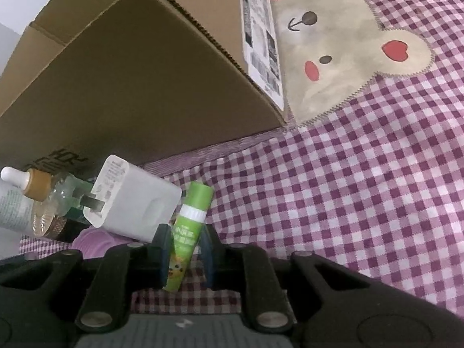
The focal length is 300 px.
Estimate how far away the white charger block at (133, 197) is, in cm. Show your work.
True span ~ 4.0 cm
Edge pixels: (116, 234), (146, 171)
Span in pixels = sqrt((146 - 116)**2 + (234 - 171)**2) = 70 px
Distance = focal length * true span / span in pixels = 300 * 4.0 / 70 = 17.1 cm
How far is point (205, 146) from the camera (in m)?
0.191
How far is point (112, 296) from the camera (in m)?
0.065
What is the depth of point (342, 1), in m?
0.155
